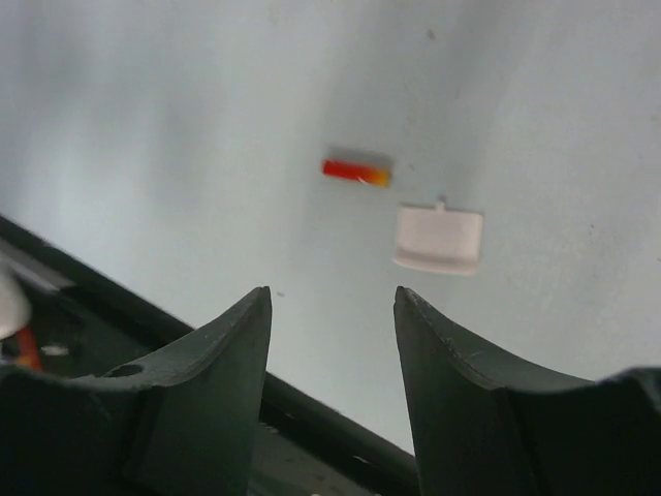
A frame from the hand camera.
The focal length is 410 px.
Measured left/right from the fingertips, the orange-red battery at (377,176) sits 1.0 inches right.
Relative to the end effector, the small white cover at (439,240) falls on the right.
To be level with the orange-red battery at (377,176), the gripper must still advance 4.1 inches.
